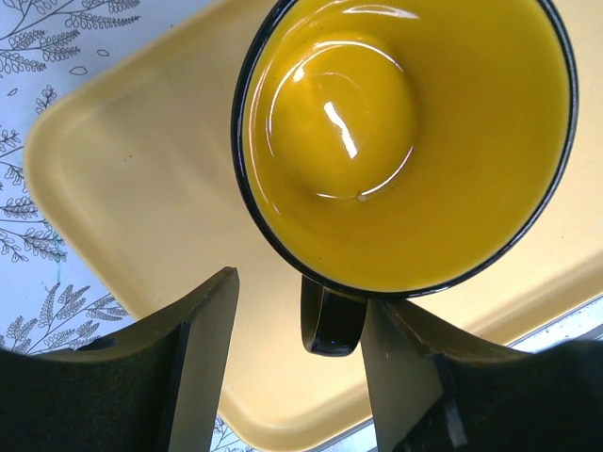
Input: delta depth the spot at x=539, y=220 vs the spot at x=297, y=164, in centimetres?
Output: 4.9
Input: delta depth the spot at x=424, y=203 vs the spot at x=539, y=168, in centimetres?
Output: 3.1
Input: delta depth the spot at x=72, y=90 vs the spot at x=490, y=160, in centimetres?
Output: 3.1
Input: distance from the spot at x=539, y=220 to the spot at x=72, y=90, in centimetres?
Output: 23.4
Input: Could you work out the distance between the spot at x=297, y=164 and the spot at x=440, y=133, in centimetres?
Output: 5.6
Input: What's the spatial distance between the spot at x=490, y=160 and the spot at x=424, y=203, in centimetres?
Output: 2.6
